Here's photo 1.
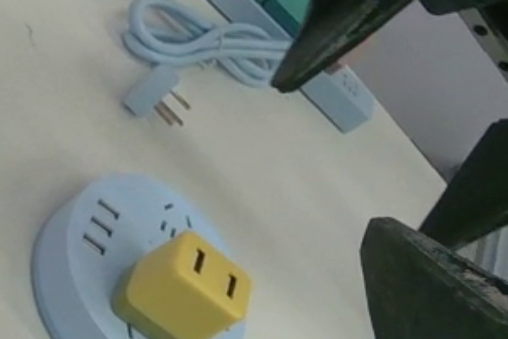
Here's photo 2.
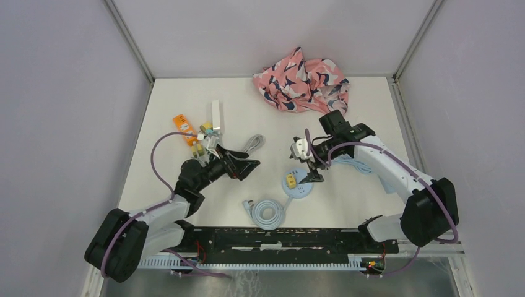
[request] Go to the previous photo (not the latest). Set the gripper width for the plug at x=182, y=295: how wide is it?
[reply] ~4.7 cm
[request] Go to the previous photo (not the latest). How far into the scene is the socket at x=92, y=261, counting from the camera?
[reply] ~32.3 cm
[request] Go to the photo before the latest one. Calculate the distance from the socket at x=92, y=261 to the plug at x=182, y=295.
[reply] ~4.9 cm
